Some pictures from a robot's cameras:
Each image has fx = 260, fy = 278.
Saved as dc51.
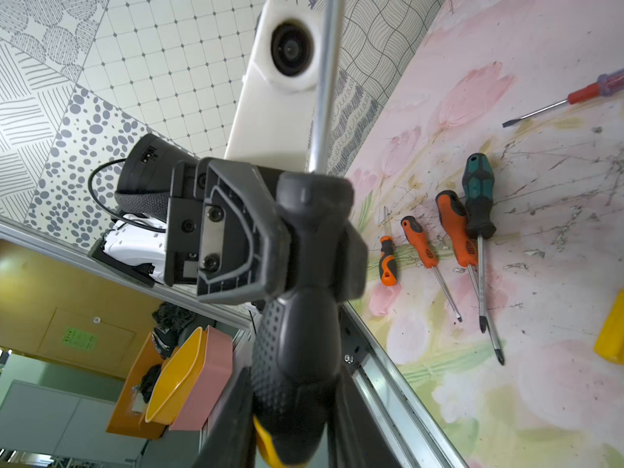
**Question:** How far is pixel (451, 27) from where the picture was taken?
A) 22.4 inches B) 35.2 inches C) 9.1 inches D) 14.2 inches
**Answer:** A

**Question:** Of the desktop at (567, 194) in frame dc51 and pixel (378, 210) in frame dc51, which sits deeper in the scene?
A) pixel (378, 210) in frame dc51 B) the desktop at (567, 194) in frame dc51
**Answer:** A

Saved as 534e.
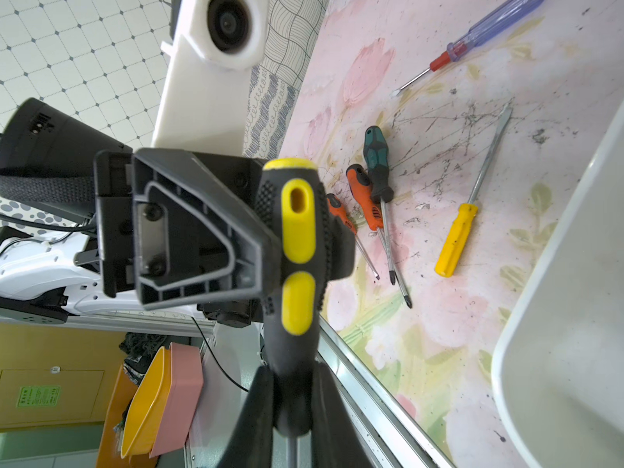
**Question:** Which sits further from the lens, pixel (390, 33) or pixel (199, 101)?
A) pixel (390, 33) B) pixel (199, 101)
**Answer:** A

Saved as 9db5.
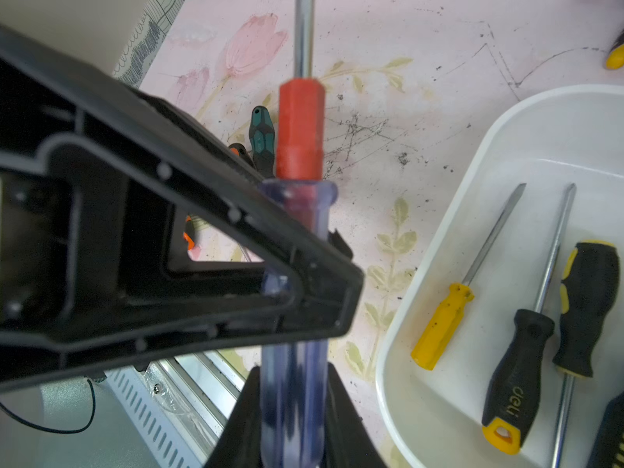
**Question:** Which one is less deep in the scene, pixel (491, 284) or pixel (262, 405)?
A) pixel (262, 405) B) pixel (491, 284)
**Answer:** A

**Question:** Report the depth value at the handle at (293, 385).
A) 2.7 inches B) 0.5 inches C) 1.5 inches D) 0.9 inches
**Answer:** A

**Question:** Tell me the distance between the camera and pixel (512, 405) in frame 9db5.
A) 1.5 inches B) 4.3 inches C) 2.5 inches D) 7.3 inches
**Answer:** D

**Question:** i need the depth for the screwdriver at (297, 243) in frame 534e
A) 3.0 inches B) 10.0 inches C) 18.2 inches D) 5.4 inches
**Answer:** A

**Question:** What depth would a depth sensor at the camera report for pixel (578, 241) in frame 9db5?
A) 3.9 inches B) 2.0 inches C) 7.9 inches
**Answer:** C

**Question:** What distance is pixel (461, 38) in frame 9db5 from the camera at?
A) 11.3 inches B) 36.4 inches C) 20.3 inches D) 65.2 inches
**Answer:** A

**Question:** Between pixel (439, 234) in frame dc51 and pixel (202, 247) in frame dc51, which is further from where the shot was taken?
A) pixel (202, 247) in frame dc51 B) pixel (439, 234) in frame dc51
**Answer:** B

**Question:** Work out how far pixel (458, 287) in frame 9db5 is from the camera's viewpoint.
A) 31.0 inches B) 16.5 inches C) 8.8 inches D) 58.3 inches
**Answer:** C

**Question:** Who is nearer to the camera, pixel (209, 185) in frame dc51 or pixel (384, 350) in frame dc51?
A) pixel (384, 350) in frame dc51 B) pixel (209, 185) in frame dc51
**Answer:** B

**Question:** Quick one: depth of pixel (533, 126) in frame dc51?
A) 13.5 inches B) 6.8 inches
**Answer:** A

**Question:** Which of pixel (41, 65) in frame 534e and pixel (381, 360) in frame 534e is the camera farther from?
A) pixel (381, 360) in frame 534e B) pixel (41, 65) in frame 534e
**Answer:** B

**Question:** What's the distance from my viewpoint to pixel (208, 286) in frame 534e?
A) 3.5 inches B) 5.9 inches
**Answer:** A

